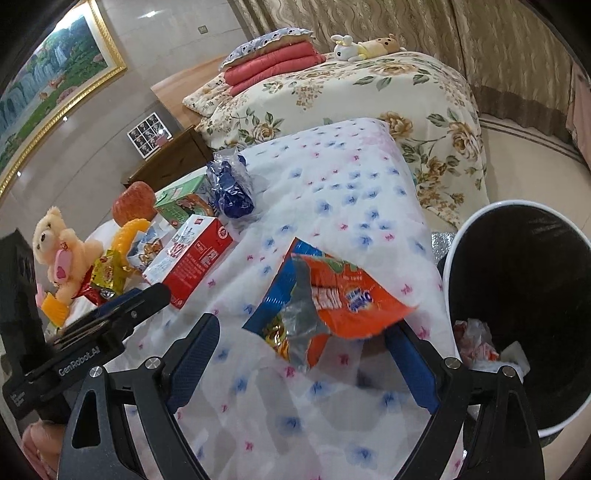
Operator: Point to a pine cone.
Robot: No pine cone in view, so I can't say.
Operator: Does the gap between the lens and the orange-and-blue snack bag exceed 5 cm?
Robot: yes
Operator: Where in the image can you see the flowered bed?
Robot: column 362, row 92
